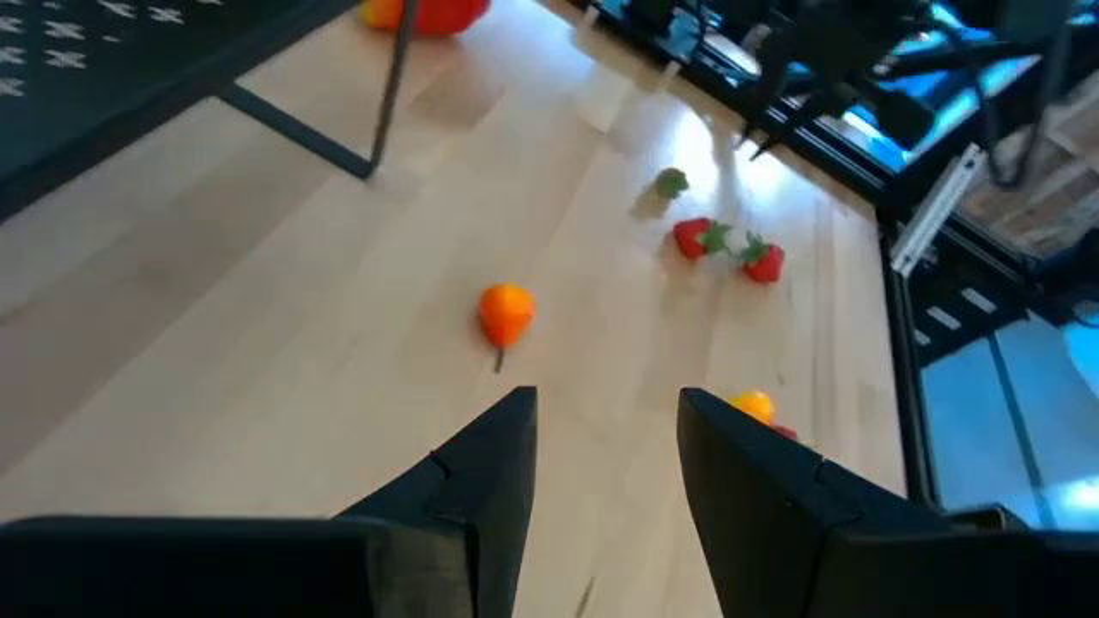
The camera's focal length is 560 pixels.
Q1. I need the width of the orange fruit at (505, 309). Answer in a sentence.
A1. The real-world width of the orange fruit at (505, 309) is close to 3.1cm.

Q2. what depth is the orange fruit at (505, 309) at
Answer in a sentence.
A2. The orange fruit at (505, 309) lies at roughly 31.7cm from the camera.

